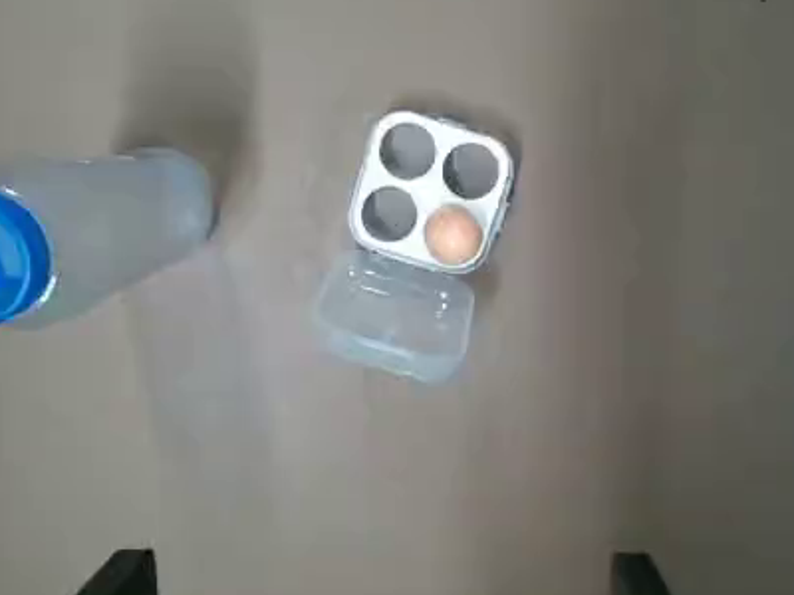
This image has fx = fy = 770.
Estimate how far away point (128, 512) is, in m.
0.649
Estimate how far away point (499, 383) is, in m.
0.616
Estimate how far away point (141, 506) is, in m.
0.648
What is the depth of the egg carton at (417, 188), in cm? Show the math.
Actual span ~ 10.8 cm
Endpoints: (360, 173), (505, 213)
Span in the image = sqrt((505 - 360)**2 + (213 - 173)**2) = 150 px
Distance = focal length * actual span / span in the image = 770 * 10.8 / 150 = 55.4 cm
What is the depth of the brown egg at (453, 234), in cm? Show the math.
Actual span ~ 4.3 cm
Endpoints: (453, 205), (453, 264)
Span in the image = 264 - 205 = 59 px
Distance = focal length * actual span / span in the image = 770 * 4.3 / 59 = 56.1 cm
